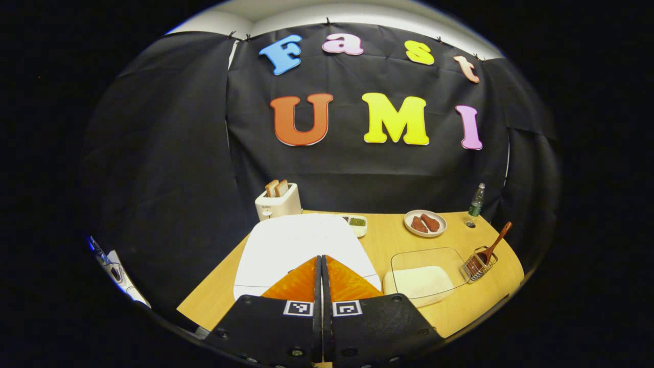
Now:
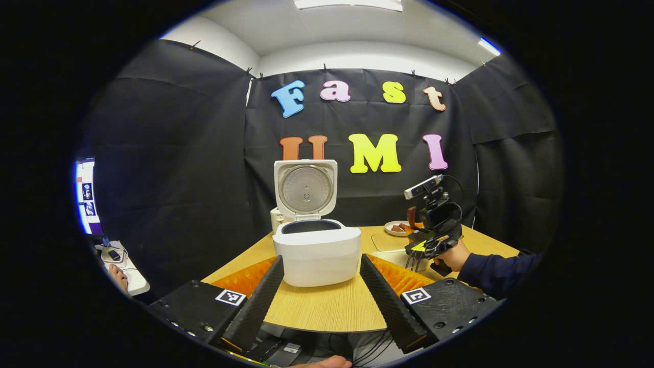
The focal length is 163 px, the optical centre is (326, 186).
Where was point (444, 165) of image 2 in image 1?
[479, 146]
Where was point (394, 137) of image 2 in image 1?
[422, 101]
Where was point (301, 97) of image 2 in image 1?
[298, 51]
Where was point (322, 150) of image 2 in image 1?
[325, 111]
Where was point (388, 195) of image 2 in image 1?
[410, 174]
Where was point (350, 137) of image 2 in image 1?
[364, 96]
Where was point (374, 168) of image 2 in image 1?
[395, 138]
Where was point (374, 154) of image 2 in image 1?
[396, 119]
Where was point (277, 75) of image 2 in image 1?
[267, 33]
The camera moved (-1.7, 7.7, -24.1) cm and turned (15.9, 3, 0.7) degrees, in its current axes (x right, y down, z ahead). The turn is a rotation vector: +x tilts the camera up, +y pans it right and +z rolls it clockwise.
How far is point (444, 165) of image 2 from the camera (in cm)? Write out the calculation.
Match in image 1: (479, 146)
Lens distortion: too large to triangulate
Depth by eye ≈ 96.9 cm
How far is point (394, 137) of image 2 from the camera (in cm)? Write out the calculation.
Match in image 1: (422, 101)
Lens distortion: too large to triangulate
Depth by eye ≈ 103.6 cm
